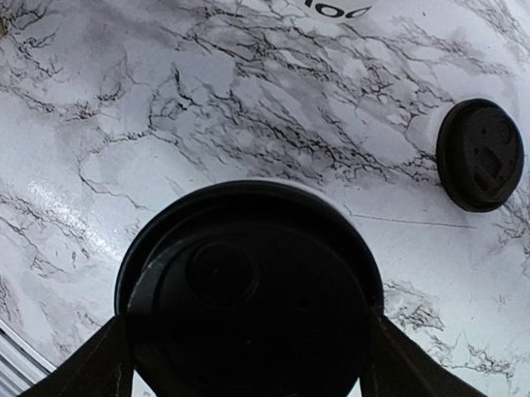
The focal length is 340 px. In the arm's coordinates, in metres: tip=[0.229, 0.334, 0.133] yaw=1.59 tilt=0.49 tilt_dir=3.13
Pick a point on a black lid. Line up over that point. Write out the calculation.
Black lid: at (480, 150)
Where the gripper would land: (246, 334)
Gap right in the image ≈ 0.173 m
Gap up in the image ≈ 0.064 m
Image right, in the arm's axes = (cos(yaw), sin(yaw)) = (cos(1.59), sin(1.59)) = (-0.019, 1.000)
Image up, in the arm's axes = (-sin(yaw), cos(yaw)) = (-1.000, -0.019)
Move = gap right · image right + gap up · image up = 0.173 · (-0.019, 1.000) + 0.064 · (-1.000, -0.019) = (-0.067, 0.172) m
Goal = tip + move = (0.229, 0.334) + (-0.067, 0.172) = (0.162, 0.506) m
Distance to move = √((-0.067)² + 0.172²) = 0.185 m
Lined up before moving (within 0.02 m)? 0.185 ≥ 0.02, so no
